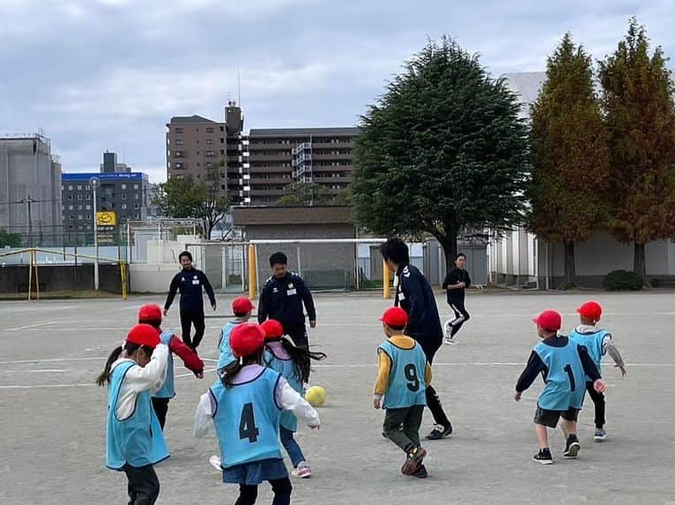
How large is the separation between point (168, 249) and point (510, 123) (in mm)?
23002

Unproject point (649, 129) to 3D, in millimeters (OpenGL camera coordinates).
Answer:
(14093, 5566, -48581)

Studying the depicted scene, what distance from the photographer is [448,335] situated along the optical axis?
2293 cm

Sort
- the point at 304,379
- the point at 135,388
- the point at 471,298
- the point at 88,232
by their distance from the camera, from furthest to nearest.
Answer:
1. the point at 88,232
2. the point at 471,298
3. the point at 304,379
4. the point at 135,388

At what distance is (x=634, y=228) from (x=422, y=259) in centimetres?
1694

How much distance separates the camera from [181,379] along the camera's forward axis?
1631cm

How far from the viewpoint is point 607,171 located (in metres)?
48.7

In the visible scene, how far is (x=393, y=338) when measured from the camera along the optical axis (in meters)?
9.07

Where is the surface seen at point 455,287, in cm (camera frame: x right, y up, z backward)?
(247, -74, -2262)

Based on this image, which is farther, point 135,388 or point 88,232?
point 88,232

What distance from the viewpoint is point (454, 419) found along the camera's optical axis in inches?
469

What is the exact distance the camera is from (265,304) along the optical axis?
1223 centimetres

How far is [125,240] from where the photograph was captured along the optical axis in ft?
205

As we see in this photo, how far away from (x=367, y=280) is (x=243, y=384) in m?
47.5

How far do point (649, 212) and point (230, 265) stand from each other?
69.3 ft

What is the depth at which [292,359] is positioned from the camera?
947 centimetres

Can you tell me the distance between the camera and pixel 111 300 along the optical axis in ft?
154

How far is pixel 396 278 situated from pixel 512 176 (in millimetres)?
37967

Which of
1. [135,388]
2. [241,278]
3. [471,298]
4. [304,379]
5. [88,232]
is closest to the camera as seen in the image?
[135,388]

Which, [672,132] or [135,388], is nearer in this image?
[135,388]

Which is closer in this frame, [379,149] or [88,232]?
[379,149]

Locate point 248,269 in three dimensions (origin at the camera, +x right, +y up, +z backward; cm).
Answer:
(-383, -73, -4673)

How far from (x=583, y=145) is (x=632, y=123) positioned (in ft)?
8.47
